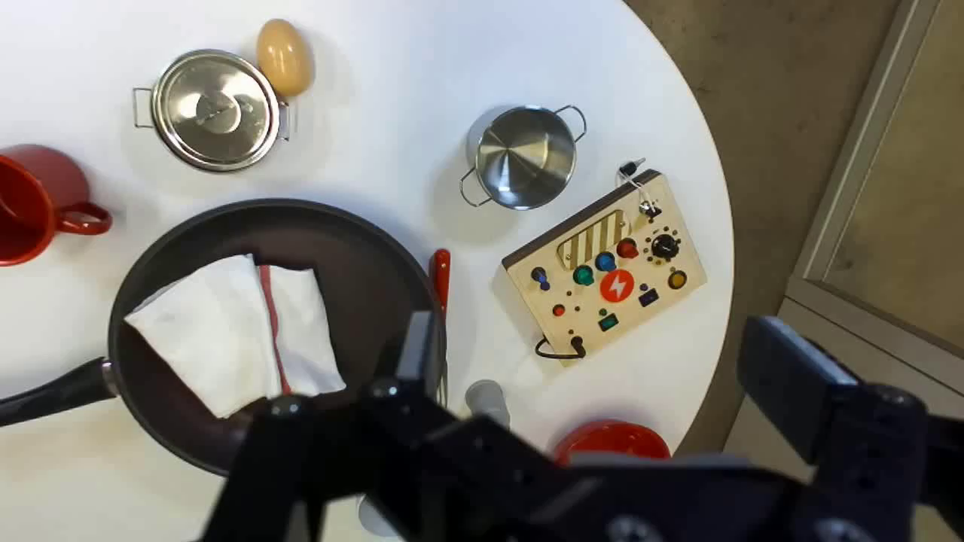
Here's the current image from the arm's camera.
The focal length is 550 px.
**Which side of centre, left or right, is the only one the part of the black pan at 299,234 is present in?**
left

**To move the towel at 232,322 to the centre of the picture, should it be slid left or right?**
right

